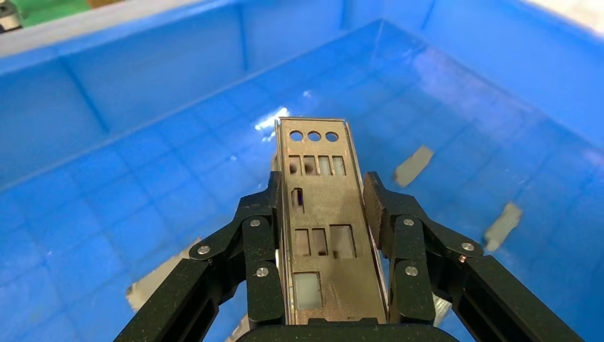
Input: I need the actual distance from the spot at pixel (18,75) to the spot at pixel (273,95), not the on-screen one.
Output: 191 millimeters
Input: Locate the tray floor and estimate the distance from the camera (mm). Not visible? Then just say 'missing'.
Output: (142,214), 225 millimeters
